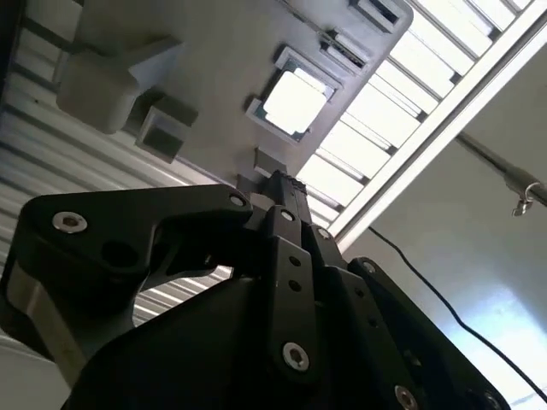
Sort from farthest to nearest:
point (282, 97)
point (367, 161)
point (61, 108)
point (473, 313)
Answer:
point (473, 313)
point (367, 161)
point (282, 97)
point (61, 108)

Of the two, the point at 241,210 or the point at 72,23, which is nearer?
the point at 241,210

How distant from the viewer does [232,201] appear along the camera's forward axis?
10.8 cm

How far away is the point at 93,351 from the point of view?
0.198 feet

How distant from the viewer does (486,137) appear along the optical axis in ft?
3.909

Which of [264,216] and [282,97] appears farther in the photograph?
[282,97]

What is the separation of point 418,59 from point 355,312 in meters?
0.269

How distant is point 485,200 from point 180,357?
5.009 feet

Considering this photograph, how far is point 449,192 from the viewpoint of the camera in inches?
51.36

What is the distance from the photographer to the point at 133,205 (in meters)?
0.085

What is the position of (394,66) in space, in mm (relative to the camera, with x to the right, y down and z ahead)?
(103, -118, 286)

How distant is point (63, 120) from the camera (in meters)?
0.306

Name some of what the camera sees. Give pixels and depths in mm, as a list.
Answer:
- cpu (296,102): 279 mm

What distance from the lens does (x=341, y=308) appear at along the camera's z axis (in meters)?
0.087

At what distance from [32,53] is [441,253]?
5.093 feet

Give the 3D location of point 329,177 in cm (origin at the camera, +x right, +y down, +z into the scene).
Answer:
(5.7, -2.7, 34.1)

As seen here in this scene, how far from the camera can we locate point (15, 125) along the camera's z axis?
308mm
